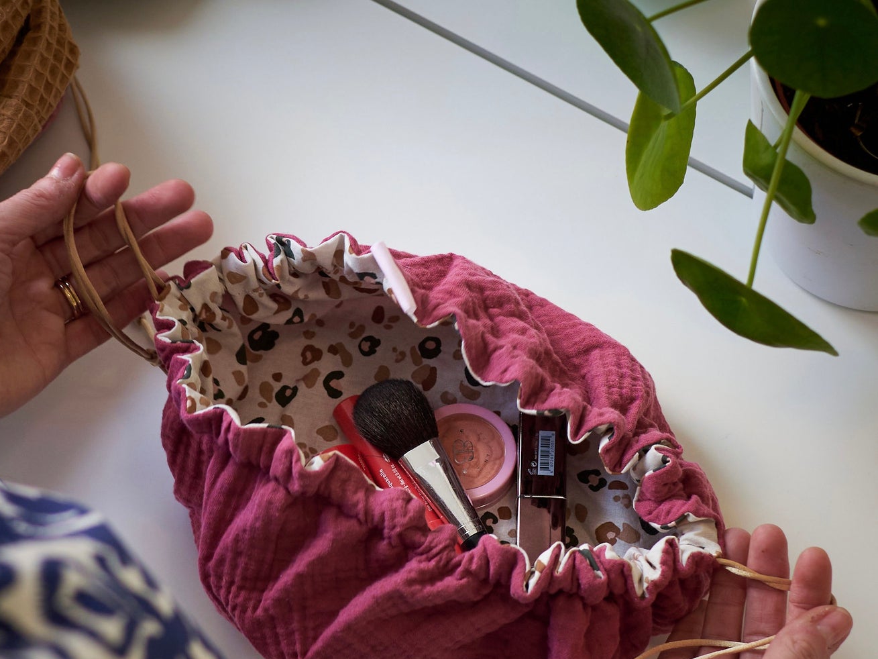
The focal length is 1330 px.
What distance separates the makeup brush from the camera? Round it.
It's roughly 64 cm from the lens.

How much distance separates the camera from the blush compact? Round it.
It's 66 cm away.

ok so the pink drawstring pouch and point [20, 562], which one is further away from the camera in this shot
The pink drawstring pouch is further away.

What's the camera's distance to the red lip product tube at [381, 462]? Round it.
The depth is 65 cm.

